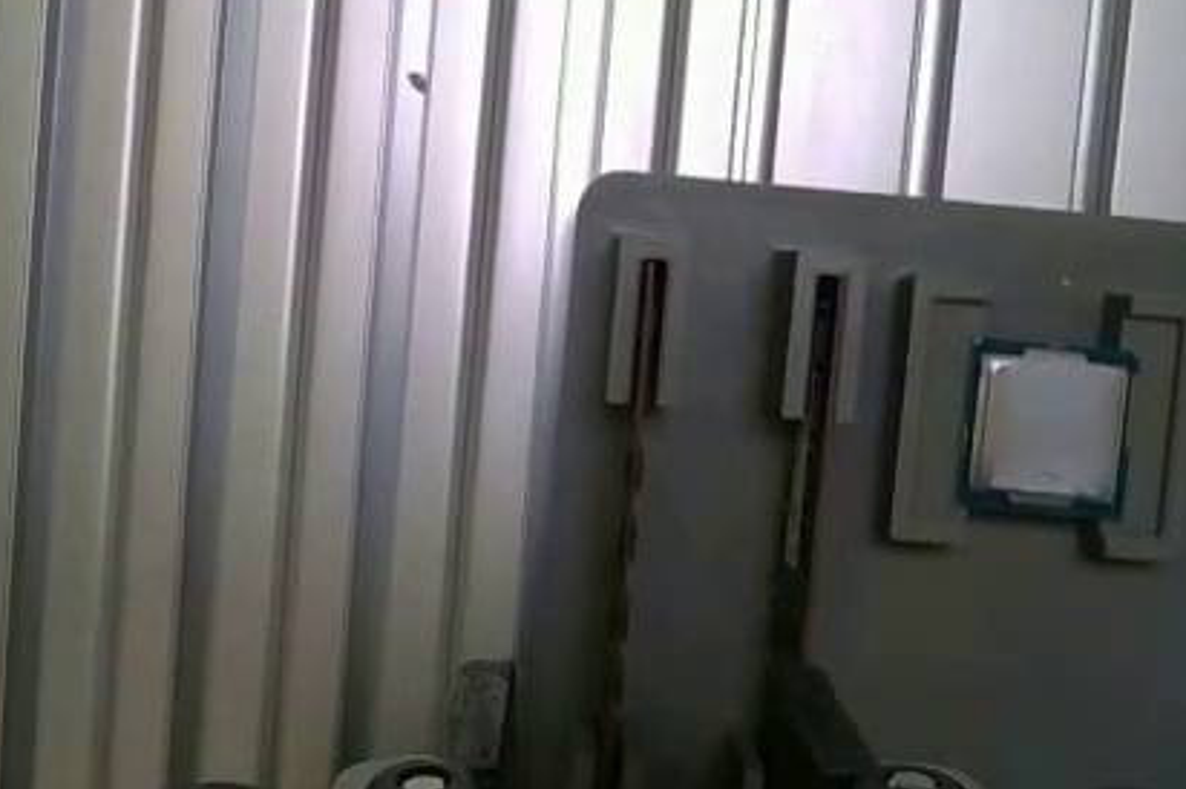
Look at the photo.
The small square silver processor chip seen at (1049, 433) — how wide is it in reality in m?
0.033 m
